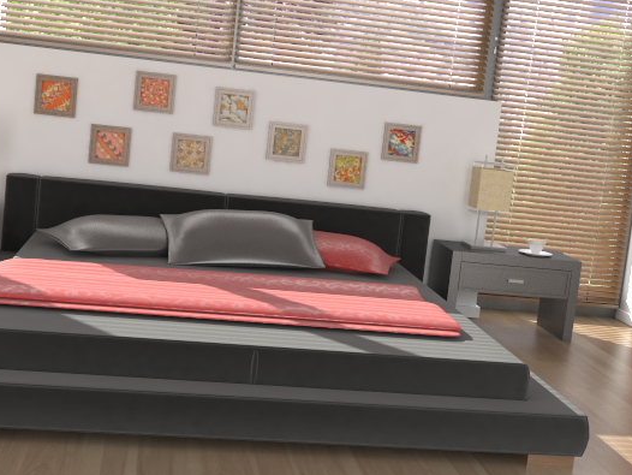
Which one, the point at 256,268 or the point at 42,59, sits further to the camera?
the point at 42,59

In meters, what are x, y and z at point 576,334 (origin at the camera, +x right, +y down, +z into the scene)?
(1.41, 0.53, 5.72)

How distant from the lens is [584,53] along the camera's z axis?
19.9 ft

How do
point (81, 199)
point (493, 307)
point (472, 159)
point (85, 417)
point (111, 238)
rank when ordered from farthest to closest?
1. point (493, 307)
2. point (472, 159)
3. point (81, 199)
4. point (111, 238)
5. point (85, 417)

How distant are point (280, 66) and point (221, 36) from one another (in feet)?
1.16

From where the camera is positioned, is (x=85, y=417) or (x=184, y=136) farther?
(x=184, y=136)

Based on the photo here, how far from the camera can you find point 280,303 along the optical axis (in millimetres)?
3856

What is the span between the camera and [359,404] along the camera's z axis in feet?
10.9

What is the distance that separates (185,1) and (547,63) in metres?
2.09

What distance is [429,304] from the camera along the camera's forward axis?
4.16 meters

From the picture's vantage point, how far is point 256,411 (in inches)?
129

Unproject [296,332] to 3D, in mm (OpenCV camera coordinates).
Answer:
(-67, 325, 3663)

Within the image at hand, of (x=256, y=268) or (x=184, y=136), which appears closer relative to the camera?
(x=256, y=268)

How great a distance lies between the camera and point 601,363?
16.7ft

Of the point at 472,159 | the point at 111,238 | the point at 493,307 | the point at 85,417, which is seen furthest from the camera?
the point at 493,307

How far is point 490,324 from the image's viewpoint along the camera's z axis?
5.77m

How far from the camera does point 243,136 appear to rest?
220 inches

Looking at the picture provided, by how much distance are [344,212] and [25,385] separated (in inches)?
103

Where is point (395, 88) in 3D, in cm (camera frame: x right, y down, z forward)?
(45, -84, 598)

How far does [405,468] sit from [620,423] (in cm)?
117

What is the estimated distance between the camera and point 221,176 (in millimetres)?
5610

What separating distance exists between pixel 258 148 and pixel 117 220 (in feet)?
3.27

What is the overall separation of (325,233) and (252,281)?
0.91 m
